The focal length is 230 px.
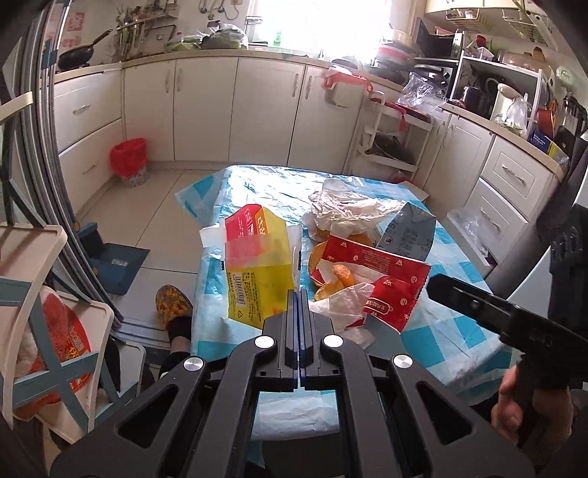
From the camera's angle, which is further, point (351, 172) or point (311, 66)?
point (351, 172)

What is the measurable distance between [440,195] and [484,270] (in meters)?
0.519

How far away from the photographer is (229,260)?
6.14 inches

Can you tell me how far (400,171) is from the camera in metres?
1.191

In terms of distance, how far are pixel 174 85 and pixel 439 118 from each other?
1.511 meters

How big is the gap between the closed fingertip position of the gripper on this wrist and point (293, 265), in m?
0.021

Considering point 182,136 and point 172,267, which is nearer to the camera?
point 172,267

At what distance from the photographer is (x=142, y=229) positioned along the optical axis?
876mm

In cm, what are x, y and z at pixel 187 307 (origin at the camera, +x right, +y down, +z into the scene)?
(-28.5, 18.5, 55.2)

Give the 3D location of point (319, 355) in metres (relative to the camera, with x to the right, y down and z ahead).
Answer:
(0.010, 0.044, 0.077)

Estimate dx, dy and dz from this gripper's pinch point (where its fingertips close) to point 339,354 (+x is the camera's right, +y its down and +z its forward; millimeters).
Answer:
(17, 6, -59)

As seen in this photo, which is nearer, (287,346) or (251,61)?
(287,346)

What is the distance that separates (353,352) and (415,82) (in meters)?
1.394

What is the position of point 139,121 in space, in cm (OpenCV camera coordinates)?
(-95.5, -73.5, 102.9)

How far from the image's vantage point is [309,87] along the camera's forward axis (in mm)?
1060

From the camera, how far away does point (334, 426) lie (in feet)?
0.484

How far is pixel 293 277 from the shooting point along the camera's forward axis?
0.452 ft

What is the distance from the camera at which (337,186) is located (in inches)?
15.88

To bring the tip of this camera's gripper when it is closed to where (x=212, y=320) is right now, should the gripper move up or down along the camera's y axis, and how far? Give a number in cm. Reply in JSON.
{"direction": "down", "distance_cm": 4.8}

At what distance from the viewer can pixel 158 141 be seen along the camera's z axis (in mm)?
1148

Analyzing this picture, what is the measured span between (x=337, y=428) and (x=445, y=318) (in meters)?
0.219

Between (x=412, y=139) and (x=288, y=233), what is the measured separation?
1444 millimetres

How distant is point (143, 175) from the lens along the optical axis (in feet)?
3.710

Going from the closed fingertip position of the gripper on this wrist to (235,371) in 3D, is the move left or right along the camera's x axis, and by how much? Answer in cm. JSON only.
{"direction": "left", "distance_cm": 1.8}

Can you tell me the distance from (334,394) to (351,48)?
75.55 inches

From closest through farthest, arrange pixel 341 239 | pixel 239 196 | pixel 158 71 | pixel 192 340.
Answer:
pixel 192 340 → pixel 341 239 → pixel 239 196 → pixel 158 71

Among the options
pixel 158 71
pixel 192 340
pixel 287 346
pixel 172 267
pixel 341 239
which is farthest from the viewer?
pixel 158 71
